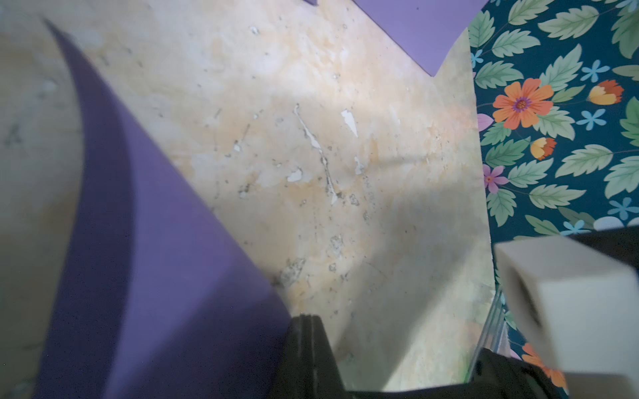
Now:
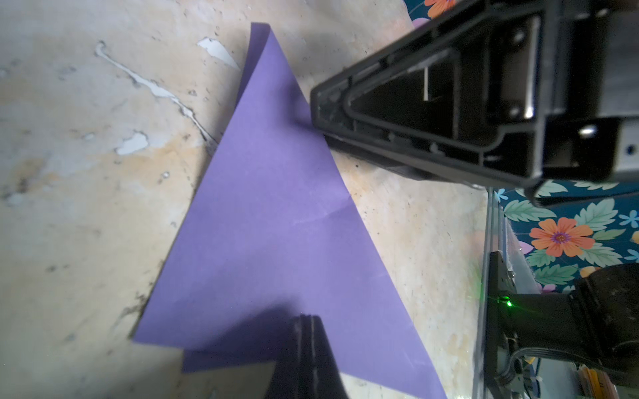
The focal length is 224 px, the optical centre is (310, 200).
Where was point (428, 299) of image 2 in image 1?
[424, 364]
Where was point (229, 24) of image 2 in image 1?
[359, 104]
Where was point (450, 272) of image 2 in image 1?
[446, 350]
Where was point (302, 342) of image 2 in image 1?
on the gripper
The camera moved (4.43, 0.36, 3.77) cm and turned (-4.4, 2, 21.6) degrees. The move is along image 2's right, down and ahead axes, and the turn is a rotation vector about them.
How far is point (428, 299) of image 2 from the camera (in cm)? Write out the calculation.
Match in image 1: (424, 364)
Lens distortion: small, but non-square pixels can throw off triangulation
Depth by eye ≈ 18.0 cm
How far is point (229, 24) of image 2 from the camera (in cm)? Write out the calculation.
Match in image 1: (359, 104)
Lens distortion: small, but non-square pixels can throw off triangulation
Depth by eye ≈ 11.8 cm
